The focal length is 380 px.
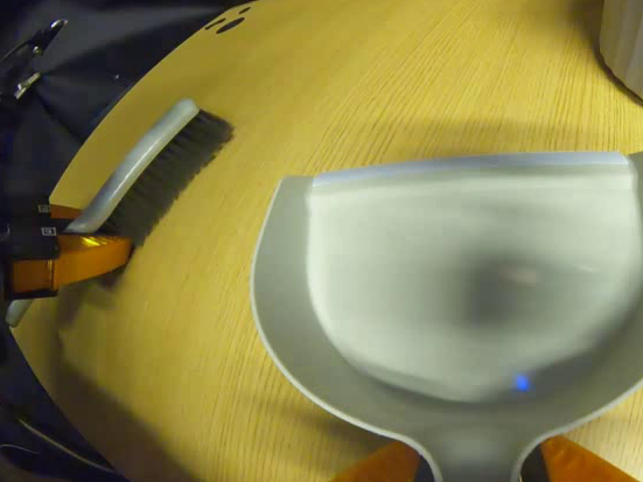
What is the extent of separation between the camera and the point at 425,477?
0.094 metres

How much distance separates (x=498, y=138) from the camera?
0.205m

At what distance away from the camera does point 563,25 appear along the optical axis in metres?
0.238

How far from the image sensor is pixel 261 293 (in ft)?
0.594

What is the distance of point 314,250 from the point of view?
0.696 feet

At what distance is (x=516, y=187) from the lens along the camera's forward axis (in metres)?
0.169

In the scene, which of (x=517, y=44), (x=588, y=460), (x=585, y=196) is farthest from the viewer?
(x=517, y=44)

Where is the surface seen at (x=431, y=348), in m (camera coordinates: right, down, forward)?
(0.049, 0.057, 0.162)

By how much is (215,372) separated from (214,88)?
0.361m

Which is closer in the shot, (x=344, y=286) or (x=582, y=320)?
(x=582, y=320)

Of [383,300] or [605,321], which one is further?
[383,300]

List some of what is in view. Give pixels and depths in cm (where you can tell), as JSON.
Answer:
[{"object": "broom", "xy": [154, 163]}, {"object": "grey dustpan", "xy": [481, 277], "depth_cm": 16.5}]

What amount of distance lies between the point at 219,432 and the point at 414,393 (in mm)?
135

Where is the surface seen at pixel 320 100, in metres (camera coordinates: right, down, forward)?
(-0.011, -0.131, 0.299)

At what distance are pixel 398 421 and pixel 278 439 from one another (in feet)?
0.288

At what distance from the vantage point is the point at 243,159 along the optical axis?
305 millimetres

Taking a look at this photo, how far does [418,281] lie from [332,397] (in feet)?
0.251

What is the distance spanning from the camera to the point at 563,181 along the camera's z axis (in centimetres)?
15.7
